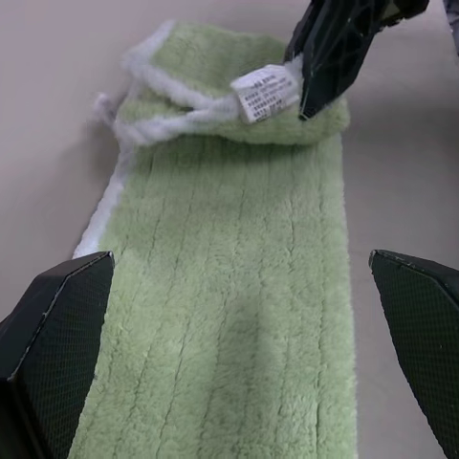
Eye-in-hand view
Is the breadth of the small white label smaller than 0.3in?
=> no
